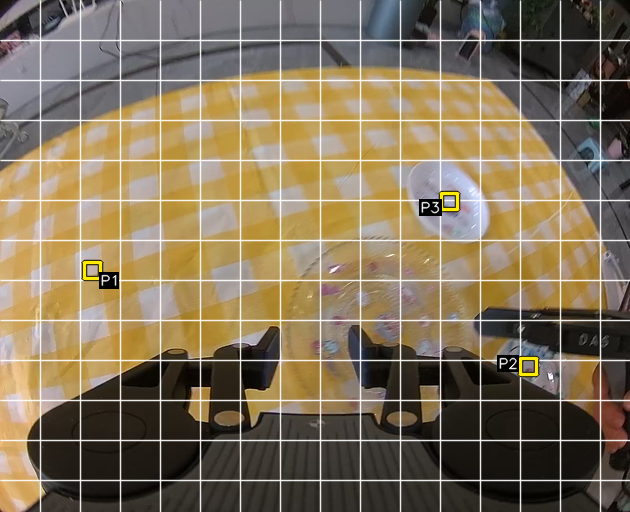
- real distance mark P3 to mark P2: 7 in
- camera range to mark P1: 8 in
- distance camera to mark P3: 11 in
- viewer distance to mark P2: 9 in
